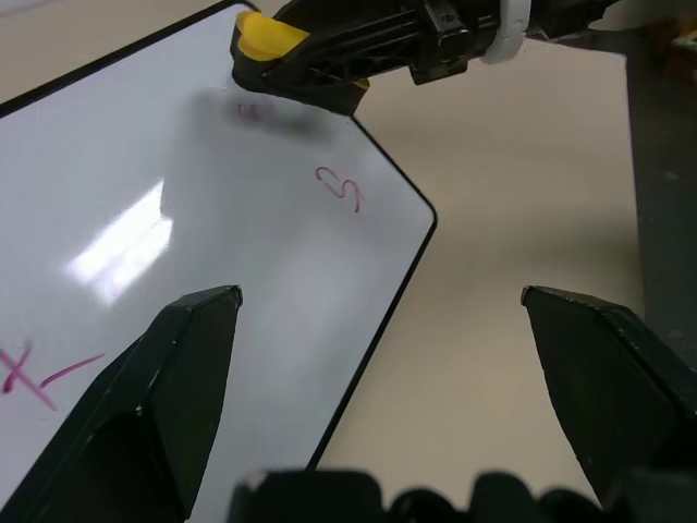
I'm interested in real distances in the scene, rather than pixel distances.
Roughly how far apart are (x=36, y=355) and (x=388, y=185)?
213 millimetres

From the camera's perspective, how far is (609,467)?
71 millimetres

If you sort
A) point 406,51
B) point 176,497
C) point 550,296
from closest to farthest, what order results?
1. point 176,497
2. point 550,296
3. point 406,51

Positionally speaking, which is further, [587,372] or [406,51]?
[406,51]

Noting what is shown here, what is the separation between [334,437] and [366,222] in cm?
12.5

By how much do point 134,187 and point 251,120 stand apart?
7.8 centimetres

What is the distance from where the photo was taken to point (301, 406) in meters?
0.204

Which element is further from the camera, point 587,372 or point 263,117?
point 263,117

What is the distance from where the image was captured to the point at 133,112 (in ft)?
0.661

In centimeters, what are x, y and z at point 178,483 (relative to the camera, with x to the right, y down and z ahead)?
(-2.6, 3.4, 6.6)

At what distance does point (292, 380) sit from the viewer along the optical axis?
20.6 cm

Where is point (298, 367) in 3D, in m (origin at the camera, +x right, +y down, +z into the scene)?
(-0.024, 0.051, 0.210)

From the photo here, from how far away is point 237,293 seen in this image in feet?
0.346

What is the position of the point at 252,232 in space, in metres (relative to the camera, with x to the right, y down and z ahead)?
(-0.049, -0.016, 0.219)

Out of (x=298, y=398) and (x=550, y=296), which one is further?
(x=298, y=398)

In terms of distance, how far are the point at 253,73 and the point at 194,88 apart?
0.173ft

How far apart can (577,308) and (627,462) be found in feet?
0.088

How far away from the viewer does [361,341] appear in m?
0.238

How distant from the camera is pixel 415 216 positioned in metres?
0.297

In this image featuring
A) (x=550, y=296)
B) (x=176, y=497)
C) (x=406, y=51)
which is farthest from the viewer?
(x=406, y=51)

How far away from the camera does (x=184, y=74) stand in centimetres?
22.3

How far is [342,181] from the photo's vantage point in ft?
0.874

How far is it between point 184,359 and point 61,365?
0.379 feet
